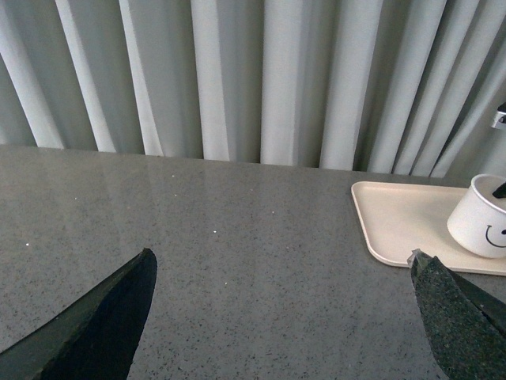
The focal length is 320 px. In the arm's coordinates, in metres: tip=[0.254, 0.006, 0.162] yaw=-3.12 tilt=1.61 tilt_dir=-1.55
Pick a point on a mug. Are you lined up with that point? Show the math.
Mug: pixel (477, 222)
Going straight down, the gripper lands: below the image
Error right in the image ≈ 0.292 m
Error up in the image ≈ 0.263 m
Image right, in the arm's axes = (cos(yaw), sin(yaw)) = (cos(-3.12), sin(-3.12)) = (-1.000, -0.022)
Image up, in the arm's axes = (-sin(yaw), cos(yaw)) = (0.022, -1.000)
Move = error right × image right + error up × image up = 0.292 × (-1.000, -0.022) + 0.263 × (0.022, -1.000) = (-0.286, -0.269) m
Target = tip + move = (0.254, 0.006) + (-0.286, -0.269) = (-0.032, -0.263) m
Length of the move = √((-0.286)² + (-0.269)²) = 0.393 m
Lined up (within 0.02 m)? 0.393 ≥ 0.02, so no
